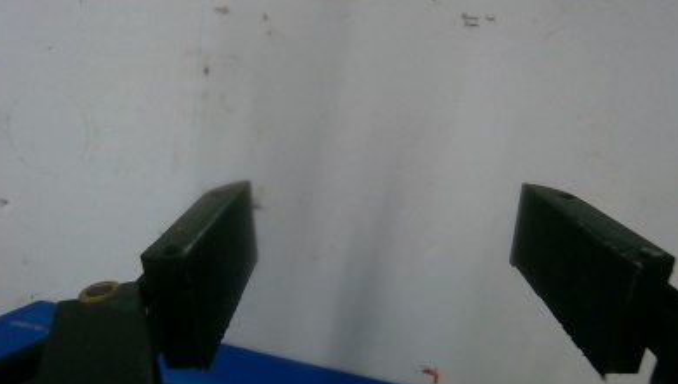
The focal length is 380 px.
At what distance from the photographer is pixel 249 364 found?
205 mm

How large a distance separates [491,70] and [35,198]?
26.2cm

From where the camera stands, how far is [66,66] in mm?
209

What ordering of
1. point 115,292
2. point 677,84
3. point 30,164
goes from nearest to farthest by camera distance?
1. point 115,292
2. point 677,84
3. point 30,164

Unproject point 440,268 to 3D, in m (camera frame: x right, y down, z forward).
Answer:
(0.053, 0.040, 0.197)

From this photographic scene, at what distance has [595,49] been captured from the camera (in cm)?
17.6

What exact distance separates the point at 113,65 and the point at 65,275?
127 millimetres

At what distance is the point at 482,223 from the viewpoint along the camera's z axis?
0.628ft

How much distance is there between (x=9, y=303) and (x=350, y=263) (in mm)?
211

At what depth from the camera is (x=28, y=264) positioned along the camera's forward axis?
227mm

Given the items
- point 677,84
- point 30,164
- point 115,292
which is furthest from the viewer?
point 30,164

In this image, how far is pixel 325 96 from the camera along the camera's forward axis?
0.635 ft

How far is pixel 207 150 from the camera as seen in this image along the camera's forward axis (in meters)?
0.205

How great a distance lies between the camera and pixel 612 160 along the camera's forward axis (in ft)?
0.592

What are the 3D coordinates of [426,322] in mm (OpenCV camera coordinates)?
(47, 70, 201)

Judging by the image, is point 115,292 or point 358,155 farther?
point 358,155

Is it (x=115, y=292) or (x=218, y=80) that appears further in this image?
(x=218, y=80)

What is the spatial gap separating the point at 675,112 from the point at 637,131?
1.8 cm

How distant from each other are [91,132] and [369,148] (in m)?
0.156

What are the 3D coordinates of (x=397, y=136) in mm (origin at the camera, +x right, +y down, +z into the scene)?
(30, -28, 191)

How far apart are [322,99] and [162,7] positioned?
0.098 m

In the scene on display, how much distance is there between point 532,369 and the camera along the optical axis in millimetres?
197
